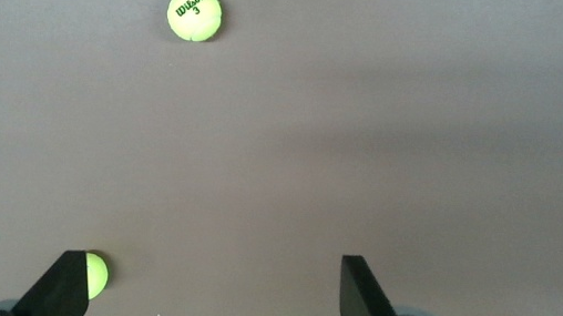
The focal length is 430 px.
Q: Determine if the ball at 195,7 is positioned left of the end effector.
A: yep
Q: Estimate the distance between the camera and the ball at 195,7. (Unit: centimetres)
A: Close to 52.8 cm.
